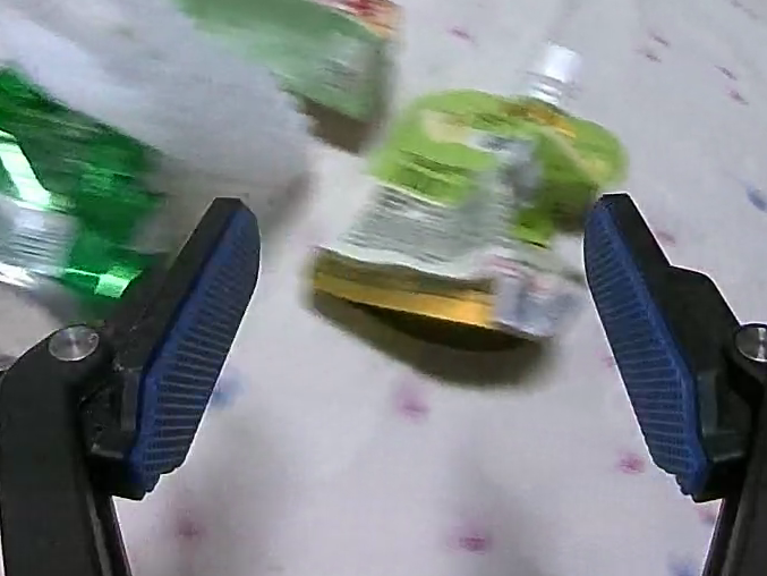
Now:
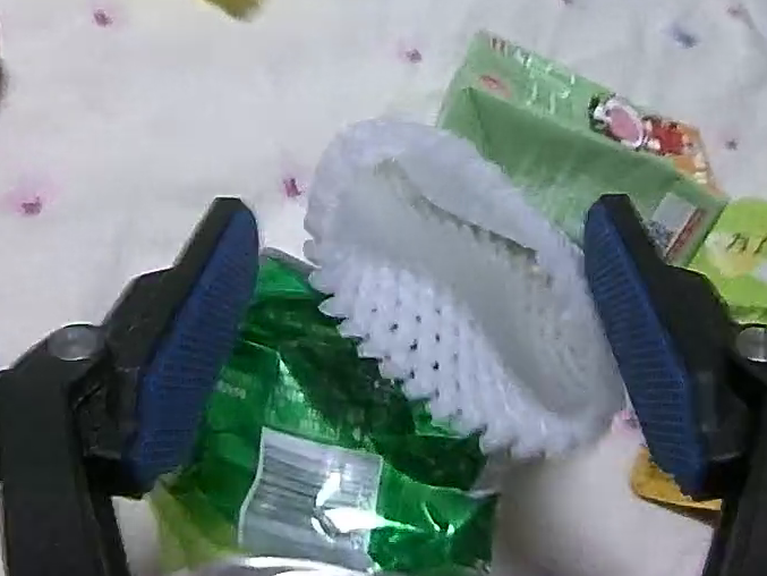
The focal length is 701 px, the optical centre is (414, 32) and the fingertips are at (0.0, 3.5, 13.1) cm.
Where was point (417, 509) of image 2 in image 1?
[96, 259]
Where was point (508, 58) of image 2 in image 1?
out of view
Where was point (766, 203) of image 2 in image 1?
[492, 91]
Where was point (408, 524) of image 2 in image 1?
[89, 271]
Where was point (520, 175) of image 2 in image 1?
[213, 23]
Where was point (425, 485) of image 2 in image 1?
[105, 241]
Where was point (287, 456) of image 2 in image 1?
out of view
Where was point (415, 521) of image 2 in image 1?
[94, 268]
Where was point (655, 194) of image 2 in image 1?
[328, 40]
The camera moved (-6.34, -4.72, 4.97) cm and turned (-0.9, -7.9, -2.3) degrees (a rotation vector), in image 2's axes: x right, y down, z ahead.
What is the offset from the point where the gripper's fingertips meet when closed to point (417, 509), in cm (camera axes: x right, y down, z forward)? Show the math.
Match in image 1: (96, 259)
Lens distortion: too large to triangulate
Depth ~ 12.2 cm
Right of the camera ~ 0.1 cm
Down from the camera ~ 10.0 cm
Offset = (right, down, depth) - fingertips = (0.1, 10.0, 12.2) - (0.0, 3.5, 13.1) = (0.1, 6.5, -0.9) cm
If I closed now, would that point be between the fingertips? no
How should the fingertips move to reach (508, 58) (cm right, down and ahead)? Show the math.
Match in image 1: out of view, so can't triangulate
Depth ~ 21.2 cm
Right of the camera = (x - centre x) * depth / focal length = (508 - 414) * 21.2 / 701 = 2.8 cm
Down from the camera = (y - centre y) * depth / focal length = (58 - 32) * 21.2 / 701 = 0.8 cm
Offset = (right, down, depth) - fingertips = (2.8, 0.8, 21.2) - (0.0, 3.5, 13.1) = (2.8, -2.7, 8.1) cm
If I closed now, would that point be between the fingertips? no
